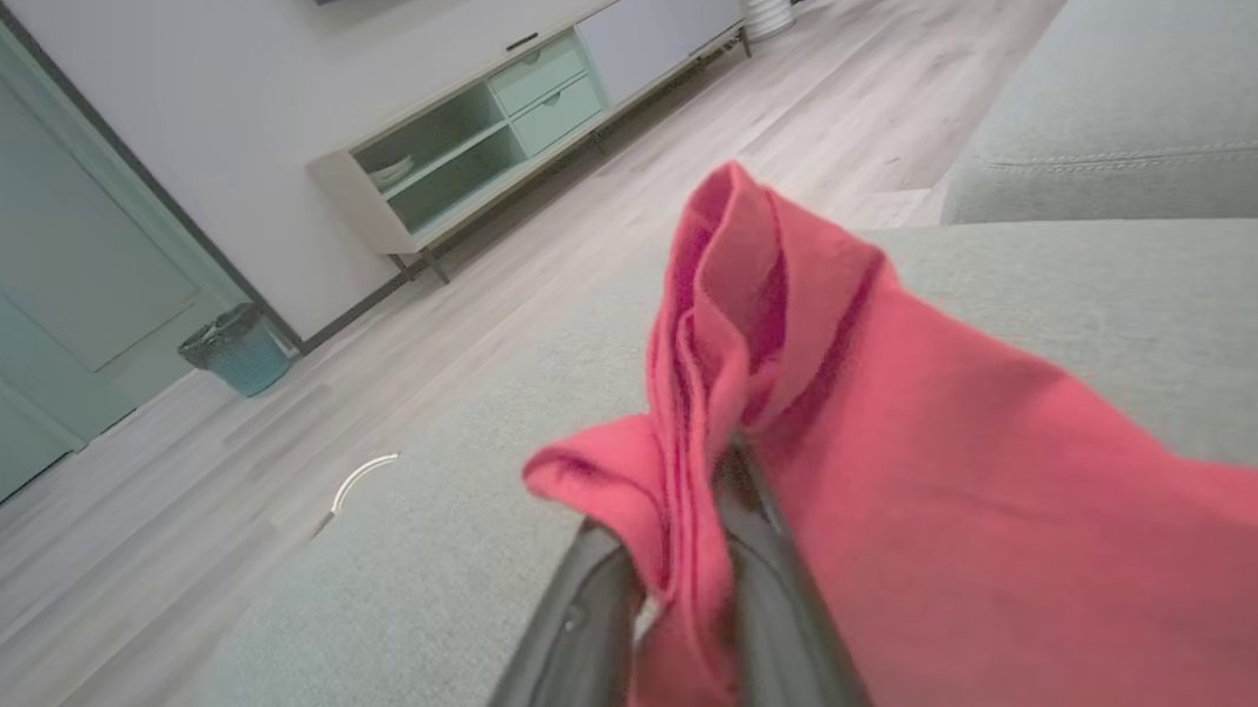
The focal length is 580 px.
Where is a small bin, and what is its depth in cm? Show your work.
Position in the image: (234, 346)
Opposite edges: (215, 374), (272, 327)
Span in pixels = sqrt((272 - 215)^2 + (374 - 327)^2) = 74 px
True span: about 22.7 cm
Depth = focal length * true span / span in pixels = 580 * 22.7 / 74 = 177.9 cm
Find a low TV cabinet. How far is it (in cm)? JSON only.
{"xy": [536, 103], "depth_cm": 210.1}
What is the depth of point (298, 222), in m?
1.93
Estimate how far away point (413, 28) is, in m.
2.04
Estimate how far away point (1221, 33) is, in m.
0.39
